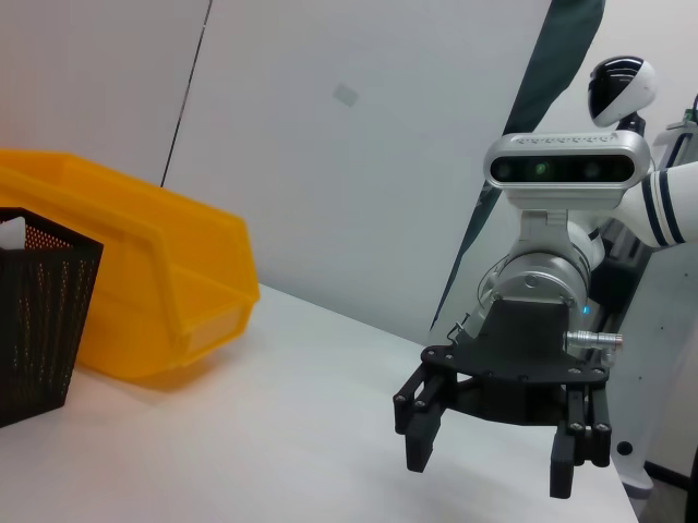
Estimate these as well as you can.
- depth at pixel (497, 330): 16.1 inches
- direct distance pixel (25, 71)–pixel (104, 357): 21.2 inches
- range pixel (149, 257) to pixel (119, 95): 19.0 inches
